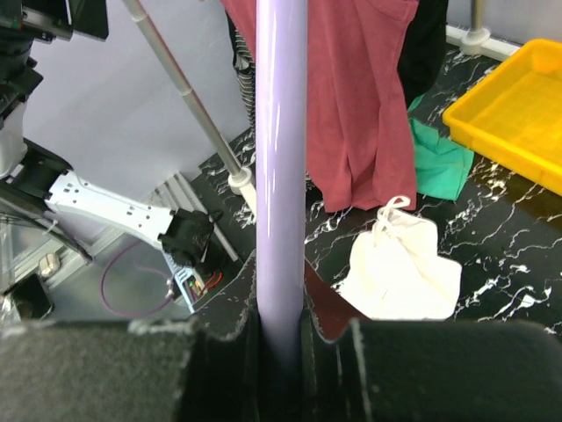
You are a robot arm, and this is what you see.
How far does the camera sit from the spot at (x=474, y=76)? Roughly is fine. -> 0.71 m
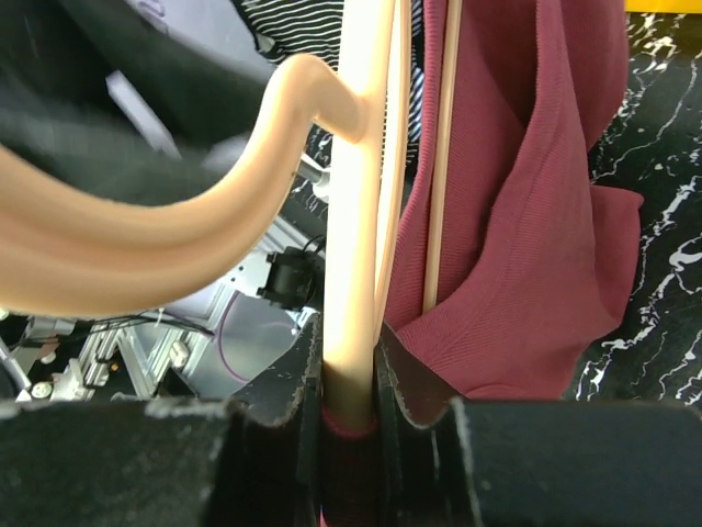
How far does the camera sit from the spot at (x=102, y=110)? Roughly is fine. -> 0.20 m
